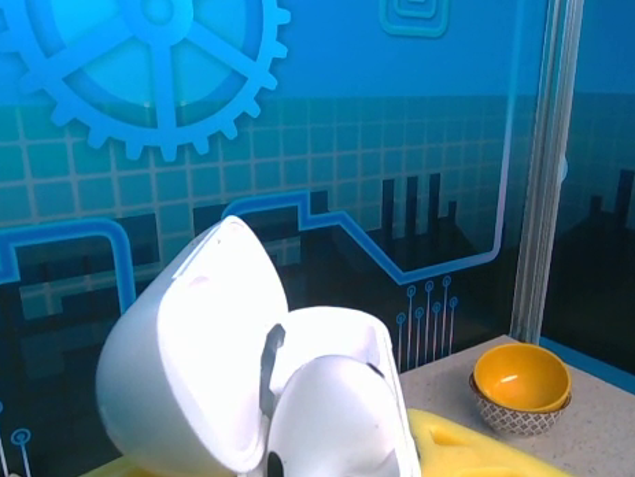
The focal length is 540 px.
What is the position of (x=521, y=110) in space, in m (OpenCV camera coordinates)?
(0.317, -0.199, 0.828)

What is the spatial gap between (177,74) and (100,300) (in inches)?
9.47

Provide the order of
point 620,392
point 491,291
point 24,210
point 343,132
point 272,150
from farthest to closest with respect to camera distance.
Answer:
1. point 491,291
2. point 620,392
3. point 343,132
4. point 272,150
5. point 24,210

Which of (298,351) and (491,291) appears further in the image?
(491,291)

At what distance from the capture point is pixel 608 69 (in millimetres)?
768

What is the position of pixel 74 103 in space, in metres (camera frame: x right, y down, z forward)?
(-0.222, -0.123, 0.489)

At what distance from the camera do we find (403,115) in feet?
2.31

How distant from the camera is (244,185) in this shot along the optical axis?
601 mm

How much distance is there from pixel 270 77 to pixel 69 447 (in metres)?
0.45

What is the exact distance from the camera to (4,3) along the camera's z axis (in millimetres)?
444

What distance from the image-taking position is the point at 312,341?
0.09 metres

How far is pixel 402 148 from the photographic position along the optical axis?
2.345 feet

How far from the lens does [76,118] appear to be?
1.615ft

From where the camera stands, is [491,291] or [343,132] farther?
[491,291]

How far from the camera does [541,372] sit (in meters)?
0.66

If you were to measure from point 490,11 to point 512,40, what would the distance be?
6.3cm

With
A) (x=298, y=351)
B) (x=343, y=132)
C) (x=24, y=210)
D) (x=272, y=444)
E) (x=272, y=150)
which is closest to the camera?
(x=272, y=444)

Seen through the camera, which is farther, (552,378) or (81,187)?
(552,378)

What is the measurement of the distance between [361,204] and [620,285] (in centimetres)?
43.2

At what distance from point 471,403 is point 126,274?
47.8cm

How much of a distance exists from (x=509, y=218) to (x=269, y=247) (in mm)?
442

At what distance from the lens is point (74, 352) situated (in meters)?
0.54

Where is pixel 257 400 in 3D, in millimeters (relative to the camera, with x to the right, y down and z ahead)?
(-7, 20, 65)
